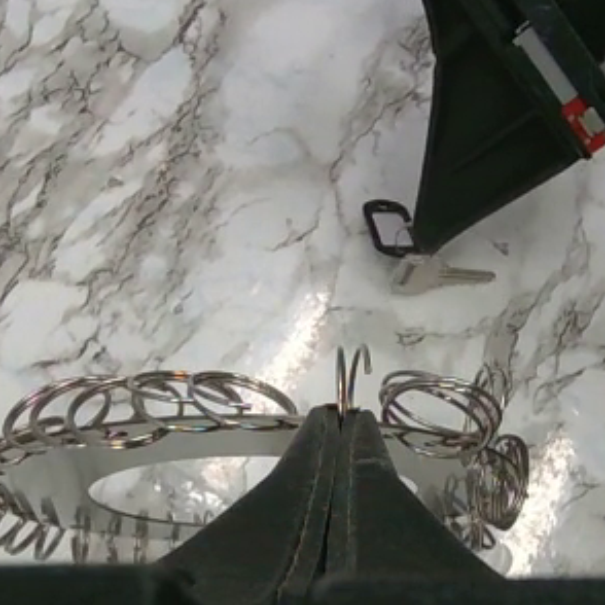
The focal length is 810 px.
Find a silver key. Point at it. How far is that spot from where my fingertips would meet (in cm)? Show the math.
Where the fingertips would meet: pixel (343, 428), depth: about 14.9 cm
Silver key: pixel (420, 274), depth: about 37.5 cm
Ahead = object depth - fingertip depth = 37.5 - 14.9 = 22.6 cm
Right of the fingertips: about 2.6 cm
Down from the fingertips: about -4.3 cm
Distance = sqrt(ahead^2 + right^2 + down^2) = sqrt(22.6^2 + 2.6^2 + (-4.3)^2) = 23.2 cm
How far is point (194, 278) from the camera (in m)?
0.35
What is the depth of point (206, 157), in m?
0.38
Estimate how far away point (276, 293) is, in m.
0.36
